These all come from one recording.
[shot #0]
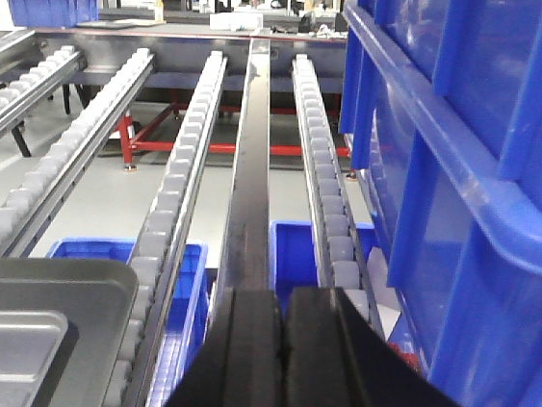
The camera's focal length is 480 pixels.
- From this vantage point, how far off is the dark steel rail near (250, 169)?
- About 0.574m.
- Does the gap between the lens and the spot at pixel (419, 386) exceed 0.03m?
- Yes.
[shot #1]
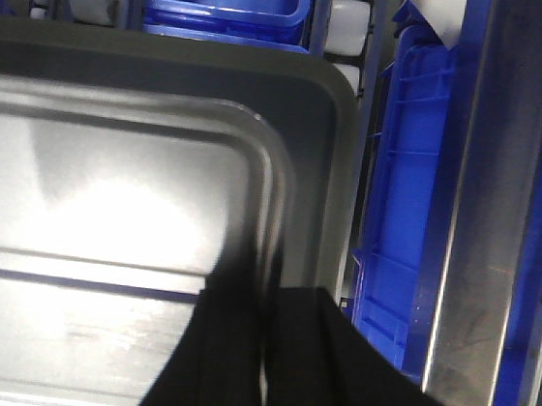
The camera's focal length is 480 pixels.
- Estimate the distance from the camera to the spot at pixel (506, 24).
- About 0.228m.
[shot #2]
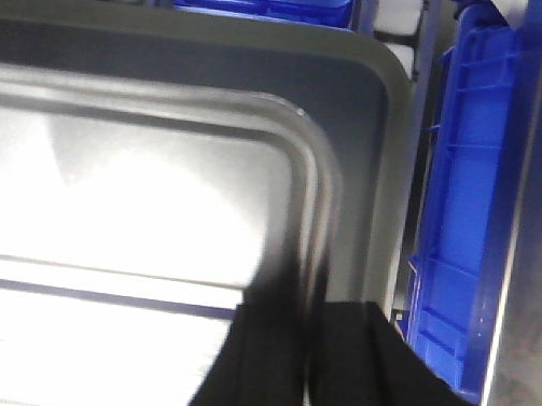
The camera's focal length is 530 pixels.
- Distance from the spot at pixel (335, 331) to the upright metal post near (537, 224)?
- About 0.157m.
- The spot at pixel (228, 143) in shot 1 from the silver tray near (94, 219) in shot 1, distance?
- About 0.048m.
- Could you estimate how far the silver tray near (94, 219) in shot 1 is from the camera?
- About 0.145m.
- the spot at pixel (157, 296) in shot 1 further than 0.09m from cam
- Yes.
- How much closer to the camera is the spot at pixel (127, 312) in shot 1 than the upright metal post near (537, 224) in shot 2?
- 0.070m.
